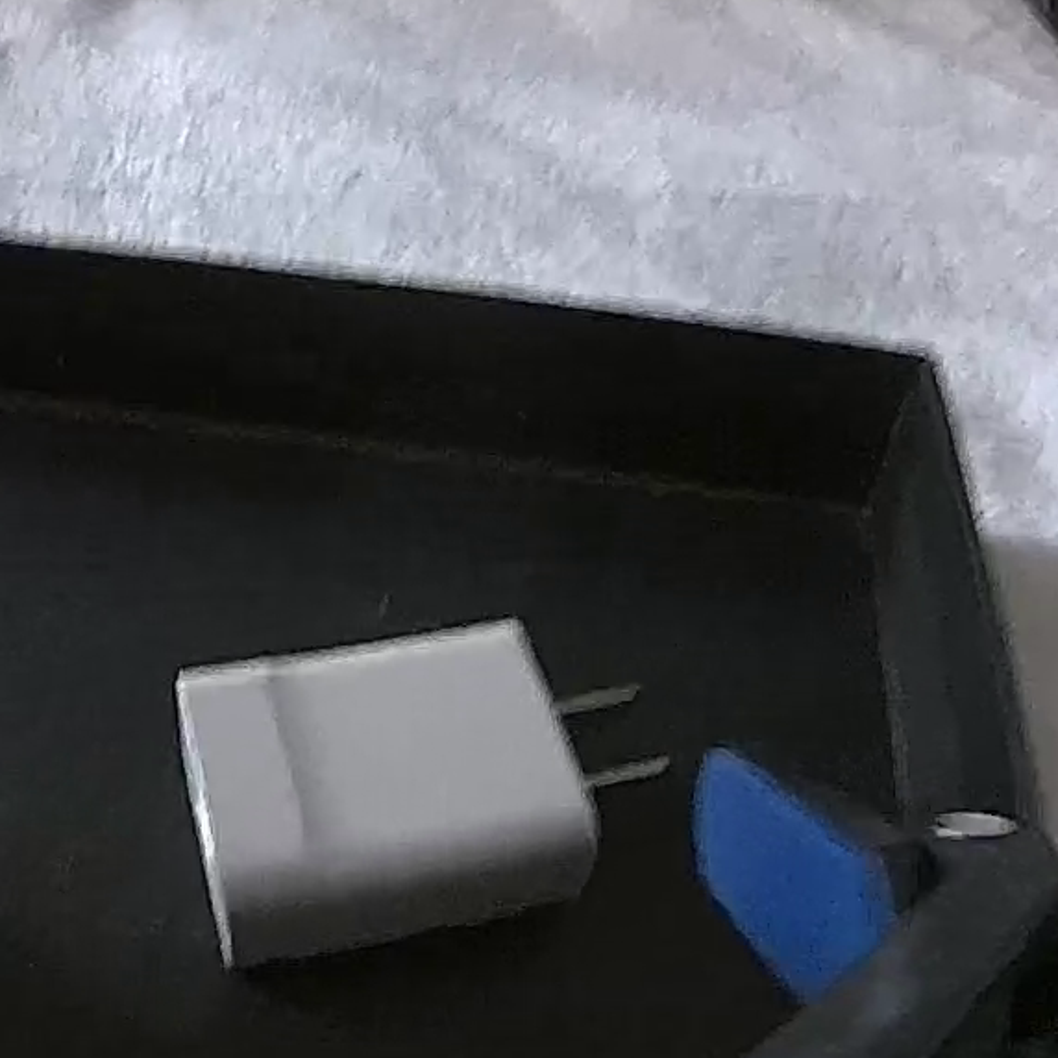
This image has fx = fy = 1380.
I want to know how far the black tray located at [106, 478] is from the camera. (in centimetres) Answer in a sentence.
From the lens, the black tray located at [106, 478] is about 20.9 cm away.
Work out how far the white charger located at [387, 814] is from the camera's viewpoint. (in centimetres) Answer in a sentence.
The distance between the lens and the white charger located at [387, 814] is 14.3 cm.
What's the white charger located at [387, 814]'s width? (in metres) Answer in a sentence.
The real-world width of the white charger located at [387, 814] is close to 0.043 m.
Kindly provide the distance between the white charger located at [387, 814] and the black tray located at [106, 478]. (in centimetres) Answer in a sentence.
As the crow flies, the white charger located at [387, 814] to the black tray located at [106, 478] is 8.4 cm.
